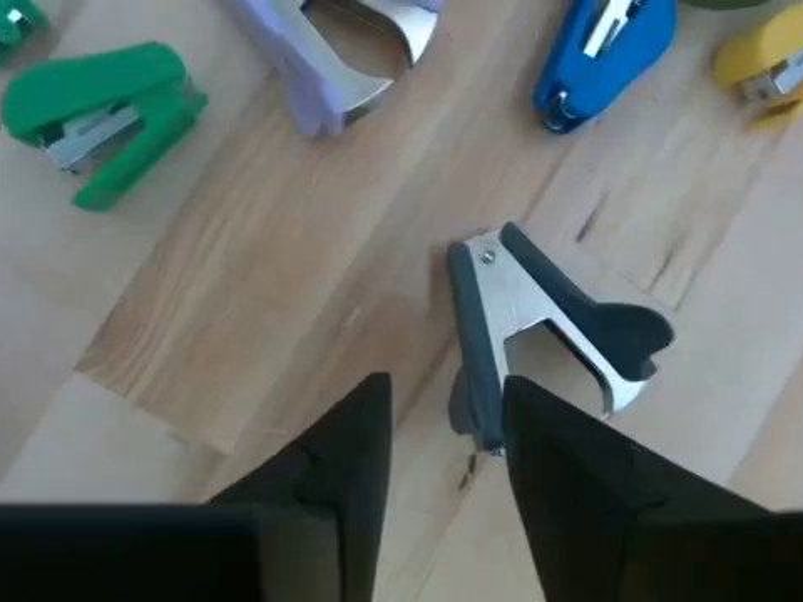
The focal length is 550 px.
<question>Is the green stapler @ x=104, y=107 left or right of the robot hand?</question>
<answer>Left!</answer>
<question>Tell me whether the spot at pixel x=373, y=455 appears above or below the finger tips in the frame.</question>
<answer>Below.</answer>
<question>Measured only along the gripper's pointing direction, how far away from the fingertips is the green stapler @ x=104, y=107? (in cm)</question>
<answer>3.0 centimetres forward.</answer>
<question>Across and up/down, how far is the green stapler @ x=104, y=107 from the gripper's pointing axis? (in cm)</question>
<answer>7.5 centimetres left / 5.4 centimetres up.</answer>
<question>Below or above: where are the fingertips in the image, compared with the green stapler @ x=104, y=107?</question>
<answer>Below.</answer>
